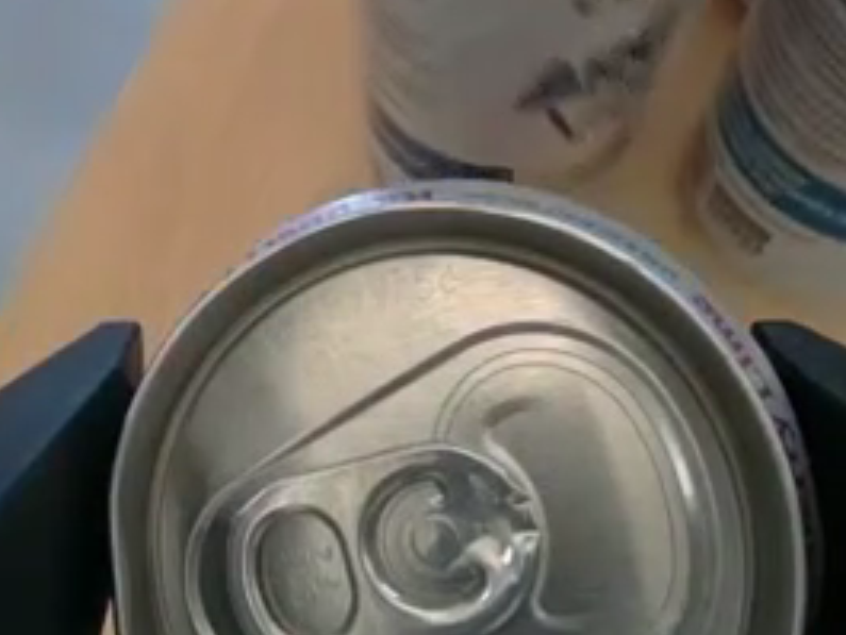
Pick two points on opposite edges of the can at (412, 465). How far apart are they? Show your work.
True span ≈ 5.4 cm
Edge pixels: (116, 465), (802, 465)
Span in the image = 802 - 116 = 686 px
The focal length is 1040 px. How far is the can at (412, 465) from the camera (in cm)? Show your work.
Depth = focal length × true span / span in the image = 1040 × 5.4 / 686 = 8.2 cm
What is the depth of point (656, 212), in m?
0.232
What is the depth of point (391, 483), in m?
0.083
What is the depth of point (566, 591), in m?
0.080
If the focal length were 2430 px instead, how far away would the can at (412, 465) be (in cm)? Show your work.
Depth = focal length × true span / span in the image = 2430 × 5.4 / 686 = 19.1 cm
